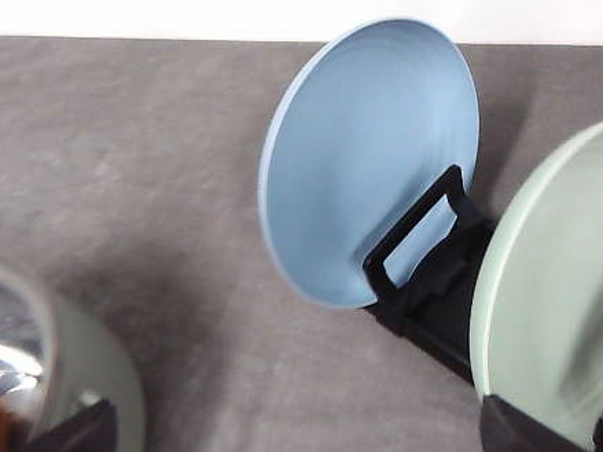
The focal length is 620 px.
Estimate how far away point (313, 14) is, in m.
0.662
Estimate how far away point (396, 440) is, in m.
0.440
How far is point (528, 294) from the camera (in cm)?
34.1
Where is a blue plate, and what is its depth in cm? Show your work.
Location: (379, 111)
Edge pixels: (276, 262), (452, 44)
Span in pixels = √((452 - 276)² + (262 - 44)²) = 280 px
Physical span ≈ 19.3 cm
Distance from the camera = focal length × physical span / span in pixels = 620 × 19.3 / 280 = 42.7 cm
